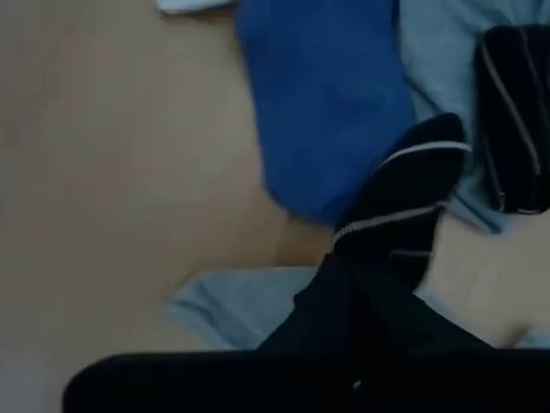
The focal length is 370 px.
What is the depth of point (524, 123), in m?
0.195
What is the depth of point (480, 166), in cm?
20.7
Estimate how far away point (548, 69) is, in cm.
20.3
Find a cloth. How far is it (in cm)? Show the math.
Position in the image: (335, 118)
Opposite edges: (257, 117), (408, 91)
Apparent size = sqrt((408 - 257)**2 + (117 - 91)**2) = 153 px
Actual size ~ 8.2 cm
Distance = focal length * actual size / apparent size = 370 * 8.2 / 153 = 19.8 cm
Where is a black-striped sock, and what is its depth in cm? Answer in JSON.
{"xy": [383, 235], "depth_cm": 13.4}
